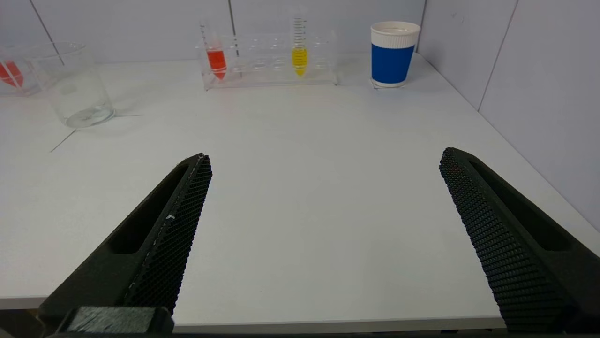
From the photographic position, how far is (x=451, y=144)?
0.382m

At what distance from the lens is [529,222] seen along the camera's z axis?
3.40 inches

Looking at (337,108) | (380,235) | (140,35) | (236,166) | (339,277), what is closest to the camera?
(339,277)

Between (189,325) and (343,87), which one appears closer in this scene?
(189,325)

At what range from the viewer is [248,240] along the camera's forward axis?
0.894 feet

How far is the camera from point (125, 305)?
6.5 centimetres

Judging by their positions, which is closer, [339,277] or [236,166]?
[339,277]

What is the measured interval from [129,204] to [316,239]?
0.649 feet

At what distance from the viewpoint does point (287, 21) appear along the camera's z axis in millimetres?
636

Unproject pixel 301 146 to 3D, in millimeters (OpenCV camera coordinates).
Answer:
(-1, -34, 388)

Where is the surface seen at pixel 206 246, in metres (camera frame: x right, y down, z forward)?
(-0.084, 0.064, 0.268)

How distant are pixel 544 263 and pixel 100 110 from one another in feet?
1.758

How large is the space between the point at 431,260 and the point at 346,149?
17.4 cm

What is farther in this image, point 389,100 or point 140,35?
point 140,35

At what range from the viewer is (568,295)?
0.210 ft

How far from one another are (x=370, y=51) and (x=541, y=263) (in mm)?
674

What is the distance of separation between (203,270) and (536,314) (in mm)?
229

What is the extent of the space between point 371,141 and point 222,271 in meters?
0.242

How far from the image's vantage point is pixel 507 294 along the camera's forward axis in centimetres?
8.2

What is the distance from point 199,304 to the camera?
0.740 ft

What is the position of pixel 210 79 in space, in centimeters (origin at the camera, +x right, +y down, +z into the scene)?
(-16.4, -16.7, 54.3)

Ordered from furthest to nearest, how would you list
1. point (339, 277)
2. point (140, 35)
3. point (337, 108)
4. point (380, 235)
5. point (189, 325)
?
point (140, 35)
point (337, 108)
point (380, 235)
point (339, 277)
point (189, 325)

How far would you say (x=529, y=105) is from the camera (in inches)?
13.54
